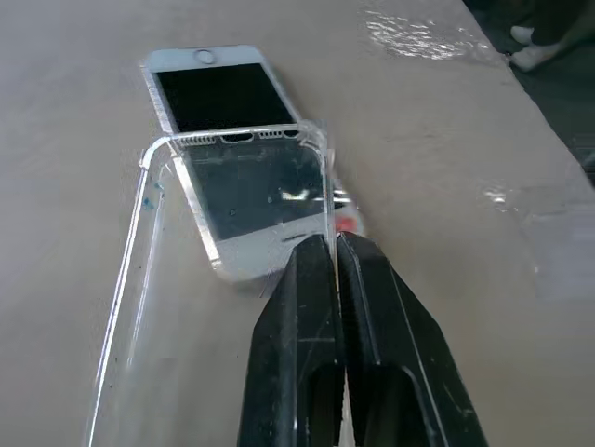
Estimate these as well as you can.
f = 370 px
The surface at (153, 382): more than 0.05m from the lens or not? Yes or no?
Yes

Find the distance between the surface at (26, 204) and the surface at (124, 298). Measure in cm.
Roughly 4.8cm

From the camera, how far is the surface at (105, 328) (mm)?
Roughly 102mm

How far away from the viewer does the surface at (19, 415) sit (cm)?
Roughly 8.7cm

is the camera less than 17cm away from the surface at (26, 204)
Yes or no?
Yes

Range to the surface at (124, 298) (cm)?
Roughly 10.7cm

